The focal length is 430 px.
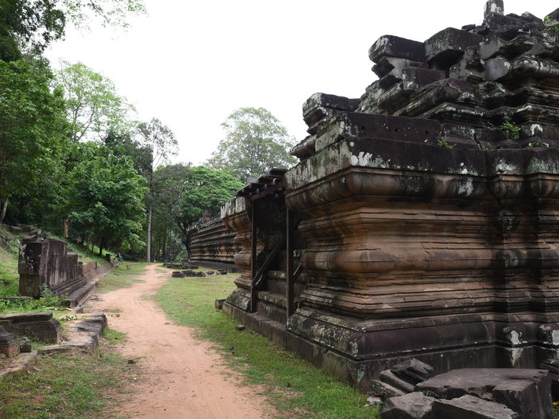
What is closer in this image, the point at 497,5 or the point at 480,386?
the point at 480,386

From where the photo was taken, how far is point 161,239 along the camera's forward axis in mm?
49306

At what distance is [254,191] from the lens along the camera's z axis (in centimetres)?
679

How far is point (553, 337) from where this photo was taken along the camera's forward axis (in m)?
3.96

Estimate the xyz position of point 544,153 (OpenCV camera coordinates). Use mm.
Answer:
(2579, -547, 4115)

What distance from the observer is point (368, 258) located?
390 cm

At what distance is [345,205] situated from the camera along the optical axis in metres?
4.16

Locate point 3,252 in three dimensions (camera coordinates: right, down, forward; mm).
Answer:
(-8737, 1354, 13615)

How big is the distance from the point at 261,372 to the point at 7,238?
14.6m

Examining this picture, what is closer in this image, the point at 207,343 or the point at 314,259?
the point at 314,259

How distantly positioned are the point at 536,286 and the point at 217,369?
347cm

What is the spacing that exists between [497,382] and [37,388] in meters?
3.66

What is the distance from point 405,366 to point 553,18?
6.59 metres

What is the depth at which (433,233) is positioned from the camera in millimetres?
4296

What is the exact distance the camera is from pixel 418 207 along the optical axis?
165 inches

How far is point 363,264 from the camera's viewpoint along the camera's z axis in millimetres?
3912

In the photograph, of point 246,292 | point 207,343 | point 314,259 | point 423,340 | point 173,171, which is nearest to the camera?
point 423,340

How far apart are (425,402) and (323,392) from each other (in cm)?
104

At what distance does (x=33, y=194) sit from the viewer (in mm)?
19097

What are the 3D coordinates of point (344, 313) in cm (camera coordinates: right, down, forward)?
(63, 102, 417)

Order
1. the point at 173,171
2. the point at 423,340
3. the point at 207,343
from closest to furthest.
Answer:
the point at 423,340
the point at 207,343
the point at 173,171

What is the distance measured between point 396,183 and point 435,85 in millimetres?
1785
